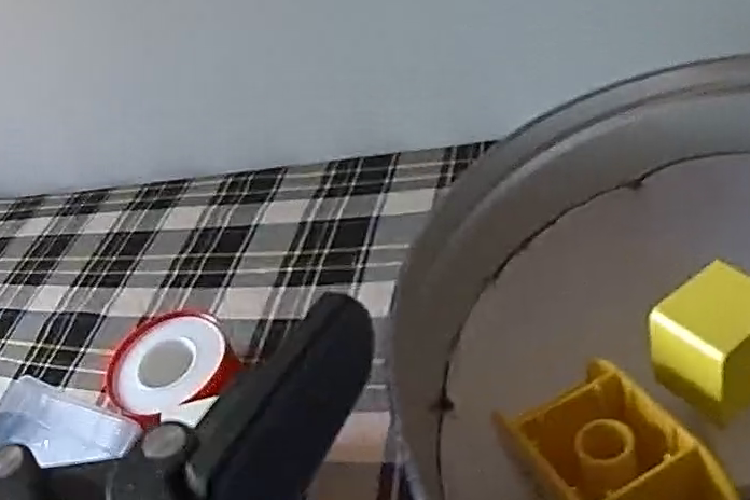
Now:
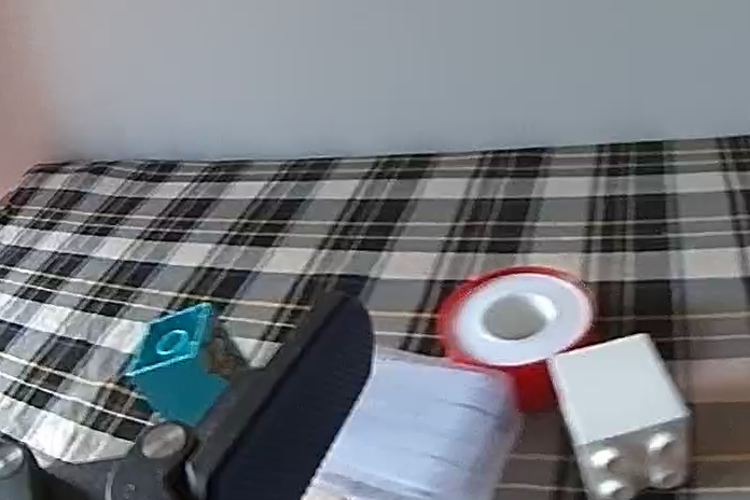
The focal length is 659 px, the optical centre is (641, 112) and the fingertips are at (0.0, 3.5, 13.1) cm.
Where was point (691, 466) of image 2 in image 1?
out of view
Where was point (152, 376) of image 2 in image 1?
out of view
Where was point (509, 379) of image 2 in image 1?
[137, 429]
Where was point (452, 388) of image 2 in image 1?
[100, 434]
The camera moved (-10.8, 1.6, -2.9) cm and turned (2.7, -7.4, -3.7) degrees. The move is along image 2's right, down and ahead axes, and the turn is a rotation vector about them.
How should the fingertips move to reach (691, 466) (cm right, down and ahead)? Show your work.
Same point in image 1: out of view, so can't triangulate
Depth ≈ 18.5 cm
Right of the camera ≈ 1.6 cm
Down from the camera ≈ 11.1 cm
From the fingertips = (right, down, depth) - fingertips = (1.6, 11.1, 18.5) - (0.0, 3.5, 13.1) = (1.6, 7.6, 5.4) cm
Between the fingers? no
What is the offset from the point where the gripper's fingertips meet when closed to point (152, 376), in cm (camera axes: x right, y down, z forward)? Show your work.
Same point in image 1: out of view, so can't triangulate
Depth ≈ 16.1 cm
Right of the camera ≈ -16.2 cm
Down from the camera ≈ 8.8 cm
From the fingertips = (right, down, depth) - fingertips = (-16.2, 8.8, 16.1) - (0.0, 3.5, 13.1) = (-16.2, 5.3, 3.0) cm
Between the fingers? no
